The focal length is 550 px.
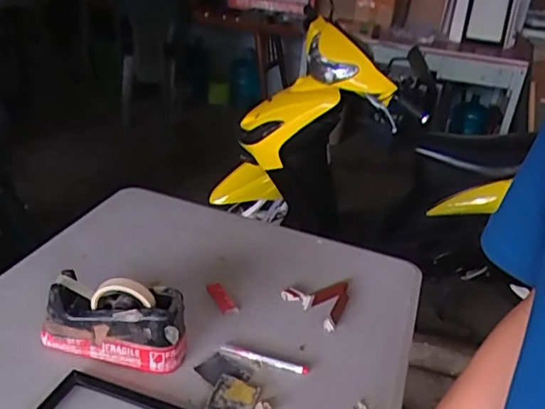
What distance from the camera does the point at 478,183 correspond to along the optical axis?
2091 millimetres

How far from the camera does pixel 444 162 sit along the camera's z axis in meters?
2.071

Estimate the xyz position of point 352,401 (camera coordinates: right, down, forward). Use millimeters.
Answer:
(115, 283, 786)

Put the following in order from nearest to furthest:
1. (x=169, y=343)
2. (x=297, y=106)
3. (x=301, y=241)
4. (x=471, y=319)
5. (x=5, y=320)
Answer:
(x=169, y=343) < (x=5, y=320) < (x=301, y=241) < (x=297, y=106) < (x=471, y=319)

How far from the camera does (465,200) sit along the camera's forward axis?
79.38 inches

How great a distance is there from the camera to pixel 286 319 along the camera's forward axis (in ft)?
3.086

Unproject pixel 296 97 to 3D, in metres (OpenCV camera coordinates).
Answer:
(0.082, -0.370, 1.888)

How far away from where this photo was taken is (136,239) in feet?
3.487

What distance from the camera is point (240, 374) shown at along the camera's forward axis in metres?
0.810

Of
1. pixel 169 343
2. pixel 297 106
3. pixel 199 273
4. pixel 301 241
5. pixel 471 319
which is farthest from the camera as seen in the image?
pixel 471 319

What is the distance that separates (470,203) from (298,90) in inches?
30.12

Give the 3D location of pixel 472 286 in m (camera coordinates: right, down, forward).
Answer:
(0.788, 0.321, 2.151)

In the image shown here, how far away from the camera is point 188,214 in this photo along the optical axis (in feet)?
3.721

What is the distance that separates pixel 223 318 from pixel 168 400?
214 mm

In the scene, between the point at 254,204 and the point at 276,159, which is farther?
the point at 254,204

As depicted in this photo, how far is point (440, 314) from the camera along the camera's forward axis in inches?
84.67

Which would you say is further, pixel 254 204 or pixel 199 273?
pixel 254 204

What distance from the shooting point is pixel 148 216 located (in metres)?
1.122

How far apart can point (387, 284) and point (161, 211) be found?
1.601 ft

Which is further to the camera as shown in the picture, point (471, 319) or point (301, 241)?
point (471, 319)

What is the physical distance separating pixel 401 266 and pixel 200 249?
1.373 ft

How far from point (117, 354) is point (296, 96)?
4.213ft

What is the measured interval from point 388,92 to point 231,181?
2.111 feet
